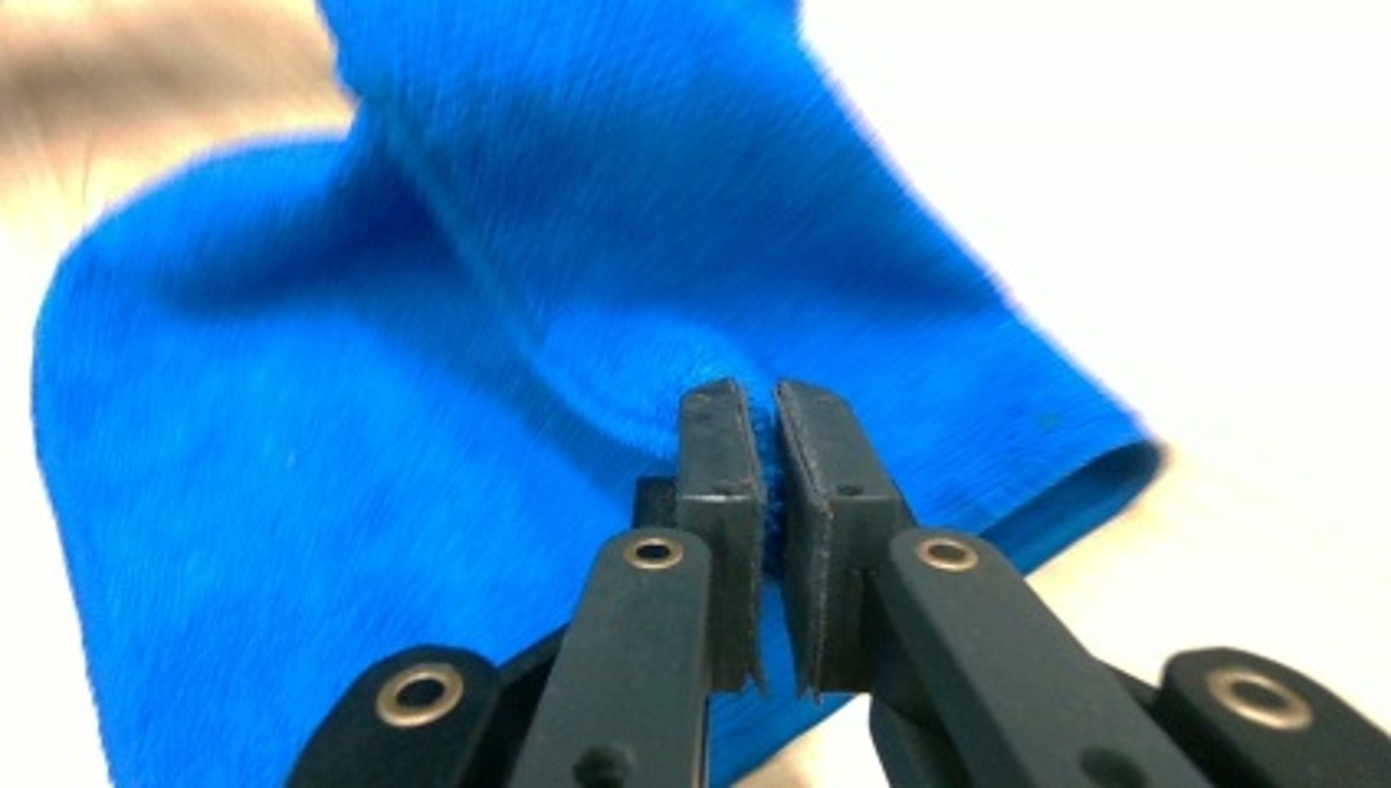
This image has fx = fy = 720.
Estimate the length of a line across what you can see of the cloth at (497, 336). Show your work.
Actual size ≈ 18.2 cm
Edge pixels: (44, 466), (927, 213)
Size in pixels = √((927 - 44)² + (466 - 213)²) = 919 px
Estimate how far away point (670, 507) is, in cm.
8.9
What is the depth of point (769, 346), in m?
0.148
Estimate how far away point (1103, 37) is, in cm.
22.2
